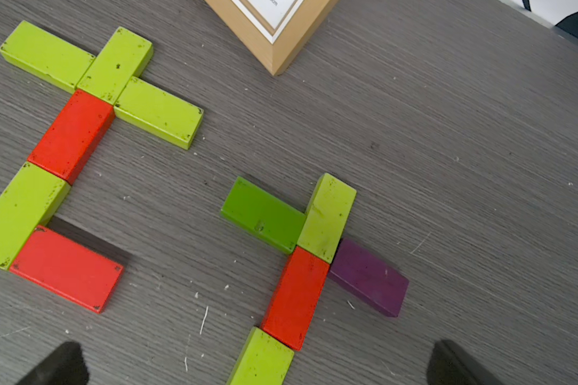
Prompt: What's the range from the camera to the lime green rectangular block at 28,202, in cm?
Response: roughly 22.9 centimeters

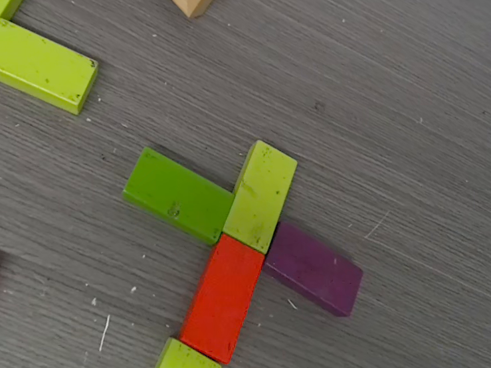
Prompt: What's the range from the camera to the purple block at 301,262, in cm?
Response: roughly 26.0 centimeters

